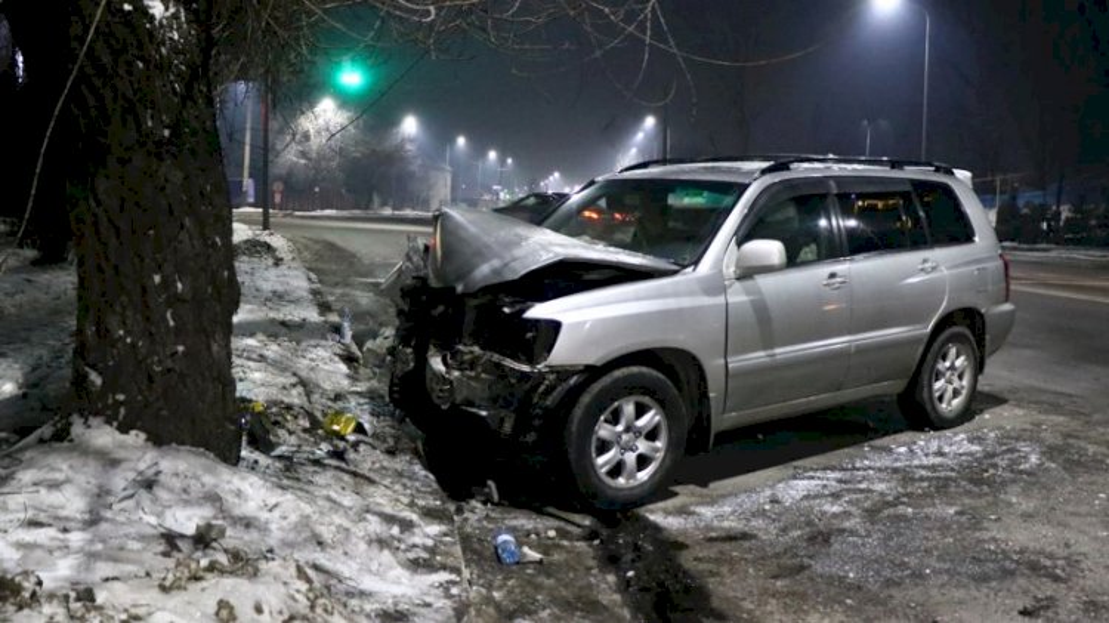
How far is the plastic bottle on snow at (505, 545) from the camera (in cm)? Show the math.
Opposite edges: (507, 530), (507, 564)
Physical size ≈ 15.5 cm
Size in pixels = 564 - 530 = 34 px
Focal length ≈ 1020 px
Depth = focal length × physical size / size in pixels = 1020 × 15.5 / 34 = 465.0 cm
